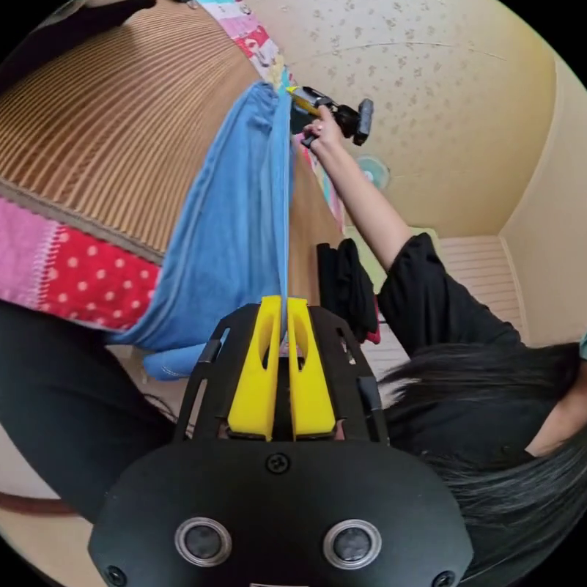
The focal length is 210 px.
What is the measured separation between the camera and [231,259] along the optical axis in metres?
0.32

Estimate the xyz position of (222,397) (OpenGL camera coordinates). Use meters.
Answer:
(-0.025, -0.037, -0.066)

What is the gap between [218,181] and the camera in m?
0.30

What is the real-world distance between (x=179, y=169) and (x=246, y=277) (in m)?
0.20

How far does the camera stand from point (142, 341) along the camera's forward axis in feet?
0.71

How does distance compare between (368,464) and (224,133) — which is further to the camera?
(224,133)

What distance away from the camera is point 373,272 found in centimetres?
241.4

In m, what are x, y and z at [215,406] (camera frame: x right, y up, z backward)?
(-0.027, -0.039, -0.062)

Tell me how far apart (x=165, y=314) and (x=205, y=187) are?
0.20 m

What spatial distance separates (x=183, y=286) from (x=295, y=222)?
1.716 ft

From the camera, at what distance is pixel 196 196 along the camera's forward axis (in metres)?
0.26

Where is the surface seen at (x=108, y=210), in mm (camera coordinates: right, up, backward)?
(-185, 86, -147)

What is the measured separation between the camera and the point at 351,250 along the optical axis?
79.2 centimetres

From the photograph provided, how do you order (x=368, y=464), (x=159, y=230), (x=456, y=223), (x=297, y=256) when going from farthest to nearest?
(x=456, y=223) → (x=297, y=256) → (x=159, y=230) → (x=368, y=464)

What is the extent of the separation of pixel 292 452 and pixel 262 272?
14.30 inches

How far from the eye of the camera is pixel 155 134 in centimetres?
19.7

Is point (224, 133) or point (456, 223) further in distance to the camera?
point (456, 223)

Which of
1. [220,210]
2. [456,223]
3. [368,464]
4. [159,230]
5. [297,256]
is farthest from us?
[456,223]

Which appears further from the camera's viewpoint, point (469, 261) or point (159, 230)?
point (469, 261)

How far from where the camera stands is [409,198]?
2.07m

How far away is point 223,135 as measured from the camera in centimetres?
32.4

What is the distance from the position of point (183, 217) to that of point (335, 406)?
267 mm

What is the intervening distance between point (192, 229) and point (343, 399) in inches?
10.26
